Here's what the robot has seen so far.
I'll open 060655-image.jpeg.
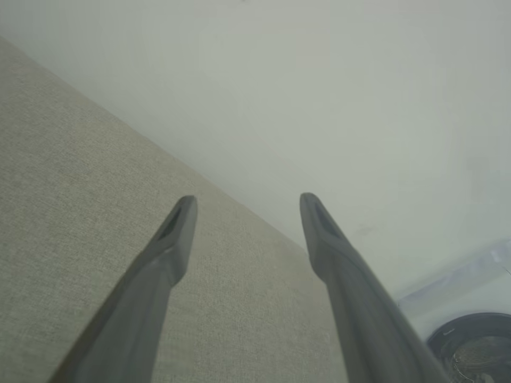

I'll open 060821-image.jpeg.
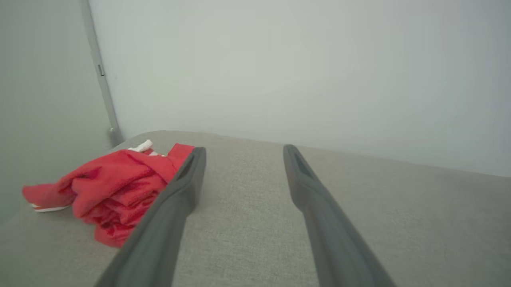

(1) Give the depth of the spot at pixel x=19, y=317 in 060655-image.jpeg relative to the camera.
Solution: 15.6cm
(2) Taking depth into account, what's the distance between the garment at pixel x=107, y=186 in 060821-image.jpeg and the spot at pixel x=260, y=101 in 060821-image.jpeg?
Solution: 49.1cm
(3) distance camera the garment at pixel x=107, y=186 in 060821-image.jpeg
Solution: 19.4cm
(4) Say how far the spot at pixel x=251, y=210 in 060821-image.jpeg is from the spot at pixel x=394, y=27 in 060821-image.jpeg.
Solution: 57.8cm
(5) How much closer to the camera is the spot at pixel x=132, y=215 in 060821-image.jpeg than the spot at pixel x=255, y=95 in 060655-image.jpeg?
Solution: 35.1cm
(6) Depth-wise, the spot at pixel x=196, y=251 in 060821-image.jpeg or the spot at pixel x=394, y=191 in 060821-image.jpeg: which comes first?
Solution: The spot at pixel x=196, y=251 in 060821-image.jpeg
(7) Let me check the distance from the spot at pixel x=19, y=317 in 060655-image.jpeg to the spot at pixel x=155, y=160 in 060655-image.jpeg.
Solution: 25.4cm
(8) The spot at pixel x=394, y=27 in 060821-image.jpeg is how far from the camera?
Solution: 48.8cm
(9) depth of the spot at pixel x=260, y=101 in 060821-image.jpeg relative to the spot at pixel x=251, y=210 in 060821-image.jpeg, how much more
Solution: 35.0cm
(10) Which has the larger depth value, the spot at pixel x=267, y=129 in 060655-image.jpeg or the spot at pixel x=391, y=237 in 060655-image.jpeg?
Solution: The spot at pixel x=391, y=237 in 060655-image.jpeg
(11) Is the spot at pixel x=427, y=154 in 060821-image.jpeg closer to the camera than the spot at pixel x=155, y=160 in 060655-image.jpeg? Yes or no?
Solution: No
